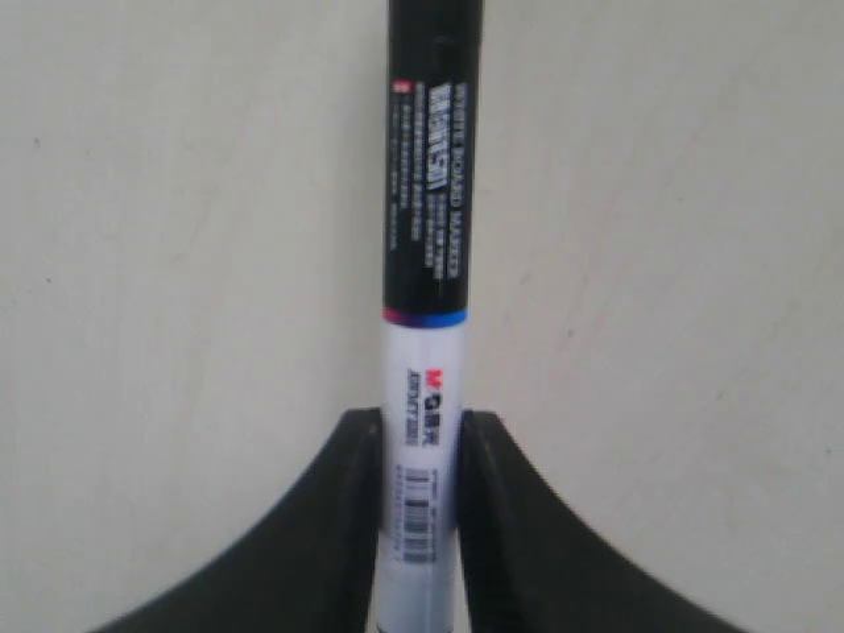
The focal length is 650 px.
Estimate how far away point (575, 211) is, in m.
0.137
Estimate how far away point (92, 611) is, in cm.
28.5
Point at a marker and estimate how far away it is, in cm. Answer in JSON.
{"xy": [435, 33], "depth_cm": 8.9}
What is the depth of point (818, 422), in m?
0.144
